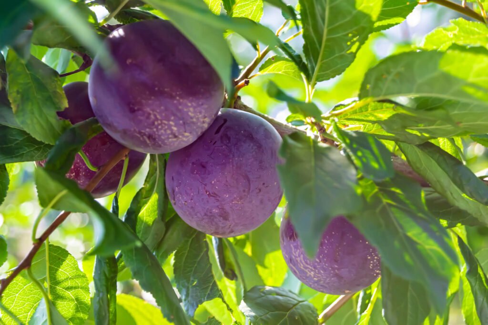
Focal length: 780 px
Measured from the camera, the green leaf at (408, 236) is 11.9 in away.
